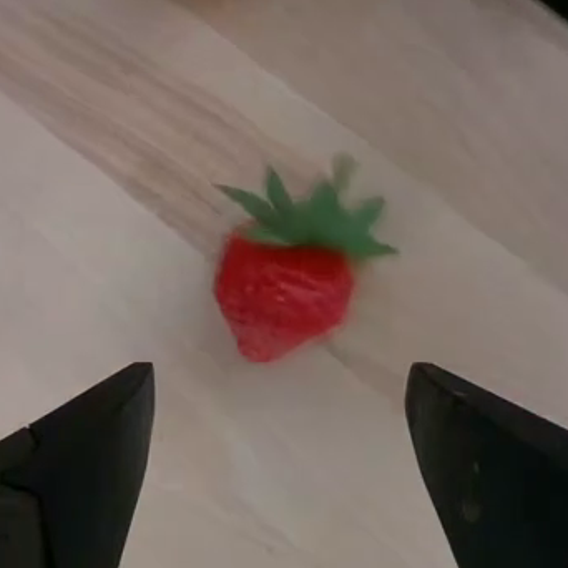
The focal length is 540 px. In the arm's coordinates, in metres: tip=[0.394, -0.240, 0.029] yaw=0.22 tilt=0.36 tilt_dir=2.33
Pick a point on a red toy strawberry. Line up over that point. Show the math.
Red toy strawberry: at (279, 293)
Going straight down, the gripper lands at: (296, 366)
Offset right in the picture ≈ -0.001 m
Offset up in the picture ≈ 0.019 m
Picture right, in the arm's axes = (cos(yaw), sin(yaw)) = (cos(0.22), sin(0.22)) = (0.976, 0.218)
Picture up, in the arm's axes = (-sin(yaw), cos(yaw)) = (-0.218, 0.976)
Move = offset right × picture right + offset up × picture up = -0.001 × (0.976, 0.218) + 0.019 × (-0.218, 0.976) = (-0.005, 0.018) m
New position = tip + move = (0.394, -0.240) + (-0.005, 0.018) = (0.389, -0.222) m
Length of the move = √((-0.005)² + 0.018²) = 0.019 m
Lined up already (within 0.02 m)? 0.019 < 0.02, so yes
